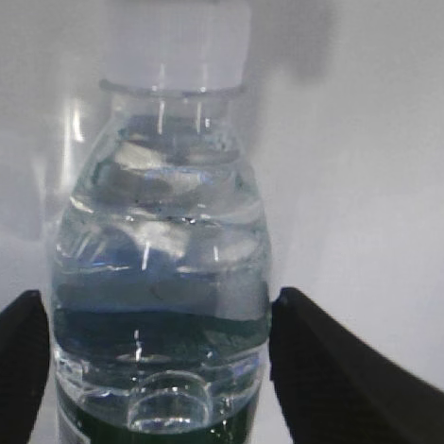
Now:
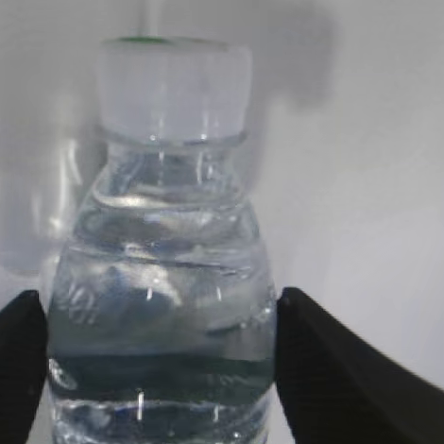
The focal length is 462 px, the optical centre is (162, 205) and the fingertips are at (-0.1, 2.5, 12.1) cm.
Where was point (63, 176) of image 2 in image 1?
[68, 136]
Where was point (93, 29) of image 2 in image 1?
out of view
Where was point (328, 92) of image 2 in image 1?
[327, 62]
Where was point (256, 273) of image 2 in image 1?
[254, 233]
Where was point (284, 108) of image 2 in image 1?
[285, 77]
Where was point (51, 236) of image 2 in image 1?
[55, 199]
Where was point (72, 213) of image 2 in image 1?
[75, 173]
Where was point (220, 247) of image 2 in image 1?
[219, 204]
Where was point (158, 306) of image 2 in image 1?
[158, 265]
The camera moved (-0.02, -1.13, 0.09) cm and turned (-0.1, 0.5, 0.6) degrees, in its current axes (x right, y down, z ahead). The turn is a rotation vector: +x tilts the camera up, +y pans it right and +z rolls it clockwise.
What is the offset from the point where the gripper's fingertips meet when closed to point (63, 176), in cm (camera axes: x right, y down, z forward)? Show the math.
Same point in image 1: (68, 136)
Lens distortion: small
Without the rotation = (68, 136) rotated by (0.1, -0.5, -0.6) degrees = (63, 136)
Shift in y = 136 − 176 = -40 px
Pixels from centre = 136 − 205 = -69 px
Depth = (focal length × move down − pixels from centre × move ahead) ÷ shift = (462 × (-1.13) − (-69) × 0.09) ÷ (-40) = (-522.06 − (-6.21)) ÷ (-40) = -515.85 ÷ (-40) = 12.9 cm
Right of the camera = (x − centre x) × depth ÷ focal length = (63 − 162) × 12.9 ÷ 462 = -2.8 cm
Down from the camera = (y − centre y) × depth ÷ focal length = (176 − 205) × 12.9 ÷ 462 = -0.8 cm
Offset = (right, down, depth) − fingertips = (-2.8, -0.8, 12.9) − (-0.1, 2.5, 12.1) = (-2.7, -3.3, 0.8) cm
Would the fingertips close on that exact spot? no
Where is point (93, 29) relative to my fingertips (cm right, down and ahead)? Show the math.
Same point in image 1: out of view, so can't triangulate
Estimated depth ≈ 11.5 cm
Right of the camera = (x − centre x) × depth ÷ focal length = (93 − 162) × 11.5 ÷ 462 = -1.7 cm
Down from the camera = (y − centre y) × depth ÷ focal length = (29 − 205) × 11.5 ÷ 462 = -4.4 cm
Offset = (right, down, depth) − fingertips = (-1.7, -4.4, 11.5) − (-0.1, 2.5, 12.1) = (-1.6, -6.9, -0.6) cm
Would the fingertips close on that exact spot? no
